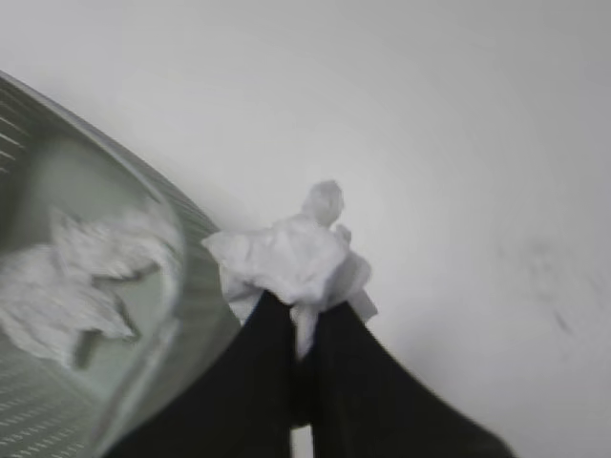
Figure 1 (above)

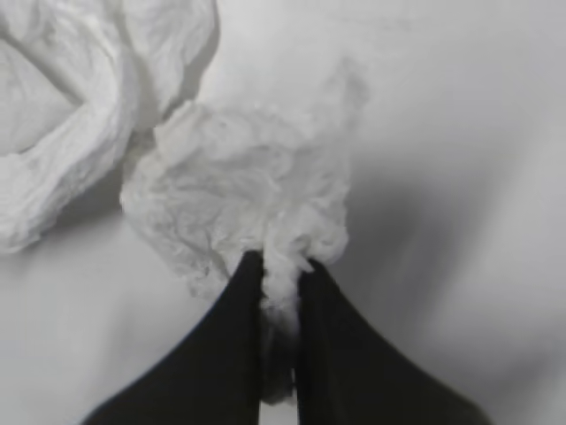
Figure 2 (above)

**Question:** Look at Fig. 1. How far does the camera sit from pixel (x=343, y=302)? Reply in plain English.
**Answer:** The photo places pixel (x=343, y=302) at a depth of 100 mm.

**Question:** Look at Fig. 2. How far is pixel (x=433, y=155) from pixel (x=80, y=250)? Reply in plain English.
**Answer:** The distance of pixel (x=433, y=155) from pixel (x=80, y=250) is about 106 mm.

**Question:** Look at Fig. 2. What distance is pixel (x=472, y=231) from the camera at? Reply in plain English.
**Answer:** The range from the camera to pixel (x=472, y=231) is 130 mm.

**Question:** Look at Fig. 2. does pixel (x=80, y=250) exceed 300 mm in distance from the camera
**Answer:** no

